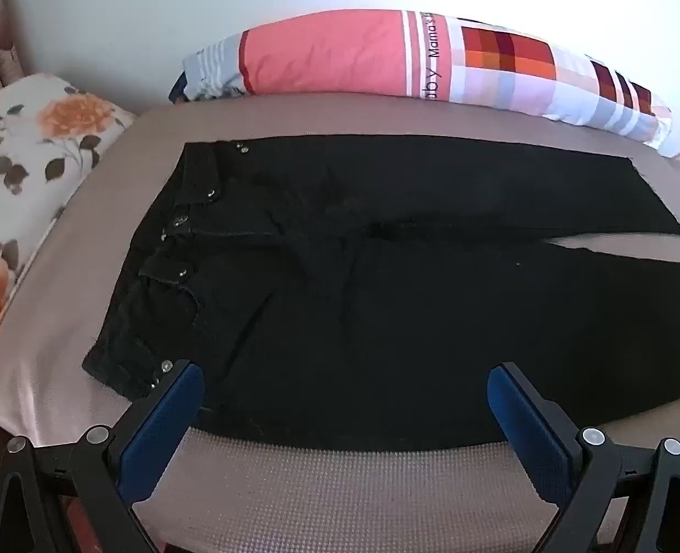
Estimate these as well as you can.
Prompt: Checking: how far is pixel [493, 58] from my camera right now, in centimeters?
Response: 43.5 cm

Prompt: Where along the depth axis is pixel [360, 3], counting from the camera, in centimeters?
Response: 47.2 cm

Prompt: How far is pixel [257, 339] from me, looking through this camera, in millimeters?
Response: 278 mm

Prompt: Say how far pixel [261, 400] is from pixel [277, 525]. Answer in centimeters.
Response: 10.0 cm

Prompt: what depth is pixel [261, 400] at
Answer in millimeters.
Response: 248 mm

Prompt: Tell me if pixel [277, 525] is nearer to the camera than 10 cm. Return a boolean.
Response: false

